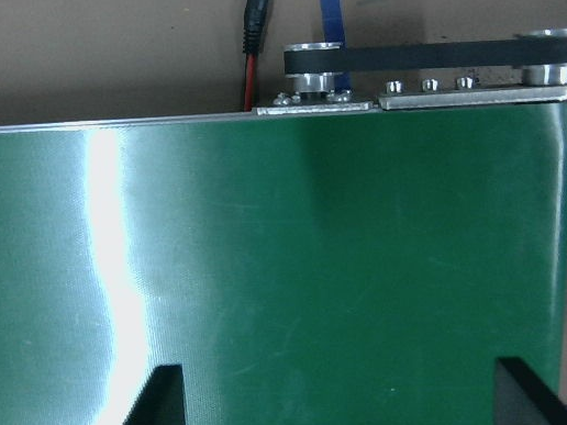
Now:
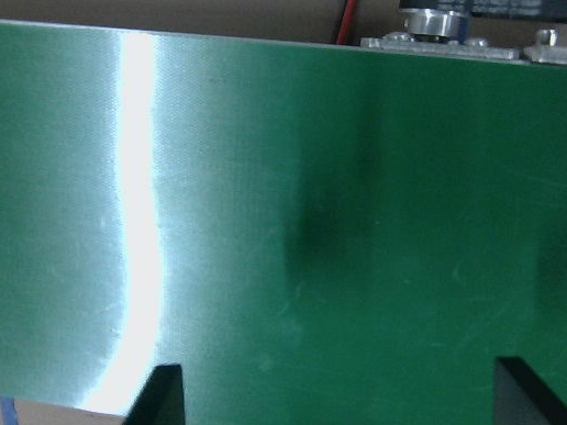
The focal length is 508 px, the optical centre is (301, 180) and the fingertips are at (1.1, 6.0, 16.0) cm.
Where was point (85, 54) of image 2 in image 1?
[52, 151]
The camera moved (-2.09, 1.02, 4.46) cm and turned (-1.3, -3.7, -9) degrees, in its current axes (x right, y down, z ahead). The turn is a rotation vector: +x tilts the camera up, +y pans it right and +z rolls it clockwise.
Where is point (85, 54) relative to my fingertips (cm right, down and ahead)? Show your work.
Match in image 1: (52, 151)
Lens distortion: small
With the camera's turn undone = (52, 151) rotated by (1.3, 3.7, 9) degrees = (99, 105)
Parallax in y = 105 - 54 = 51 px
Pixels from centre = 105 - 180 = -75 px
Depth = (focal length × move down - pixels from centre × move ahead) / parallax = (508 × 1.02 - (-75) × 4.46) / 51 = (518.16 - (-334.5)) / 51 = 852.66 / 51 = 16.7 cm
Right of the camera = (x - centre x) × depth / focal length = (85 - 301) × 16.7 / 508 = -7.1 cm
Down from the camera = (y - centre y) × depth / focal length = (54 - 180) × 16.7 / 508 = -4.1 cm
From the fingertips = (right, down, depth) - fingertips = (-7.1, -4.1, 16.7) - (1.1, 6.0, 16.0) = (-8.2, -10.1, 0.7) cm
If I closed now, would that point be between the fingertips? no
